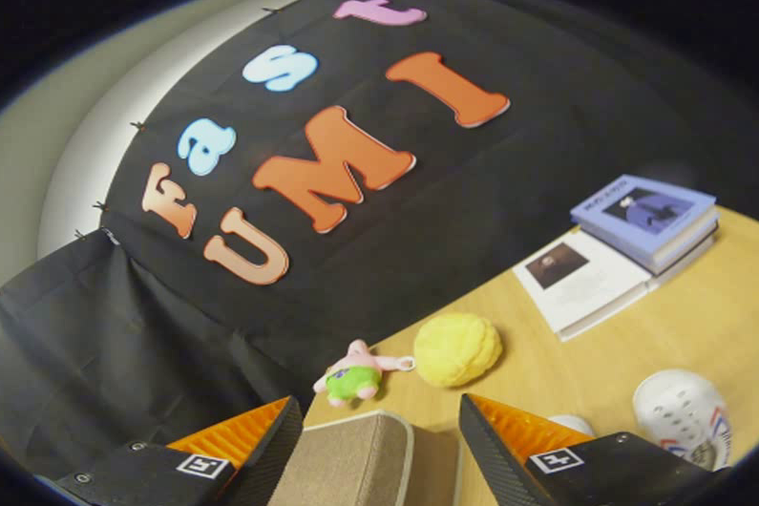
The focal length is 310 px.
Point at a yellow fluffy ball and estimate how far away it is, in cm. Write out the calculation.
Position in the image: (457, 346)
Edge pixels: (414, 350), (501, 350)
Apparent size = 501 − 414 = 87 px
True size ≈ 13.7 cm
Distance from the camera = focal length × true size ÷ apparent size = 310 × 13.7 ÷ 87 = 48.8 cm
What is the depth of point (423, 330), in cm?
53.6
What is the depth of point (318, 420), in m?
0.756
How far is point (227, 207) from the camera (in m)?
0.798
